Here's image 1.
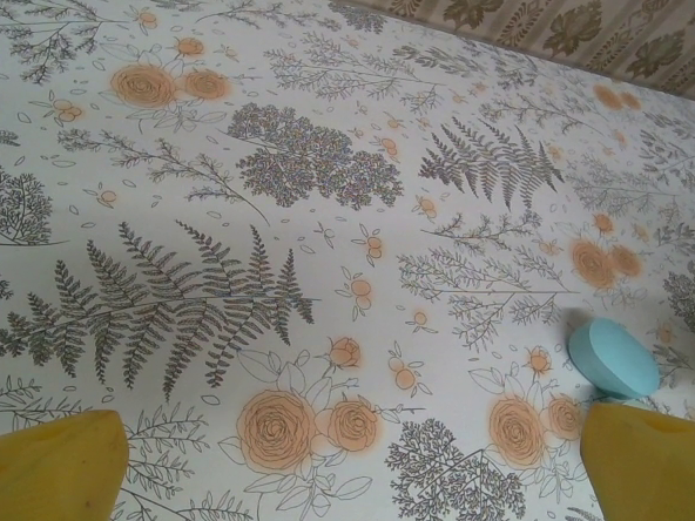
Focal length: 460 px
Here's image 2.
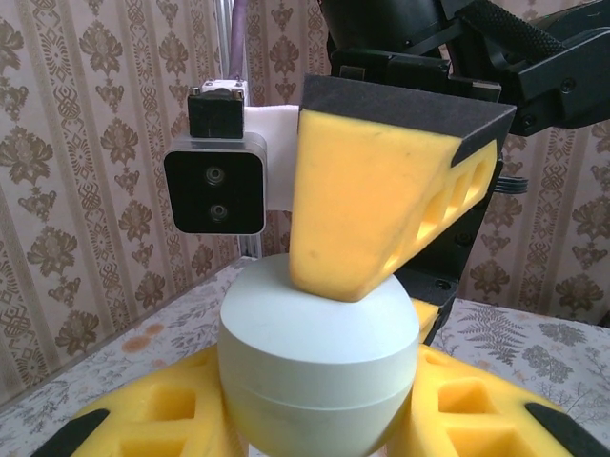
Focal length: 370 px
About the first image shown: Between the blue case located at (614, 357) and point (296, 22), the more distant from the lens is point (296, 22).
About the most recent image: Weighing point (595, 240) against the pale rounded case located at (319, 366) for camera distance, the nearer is the pale rounded case located at (319, 366).
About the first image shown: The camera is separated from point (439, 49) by 45.5 cm.
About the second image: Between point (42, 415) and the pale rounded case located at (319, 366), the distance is 55.0 cm.
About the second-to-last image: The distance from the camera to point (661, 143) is 52.4 cm.
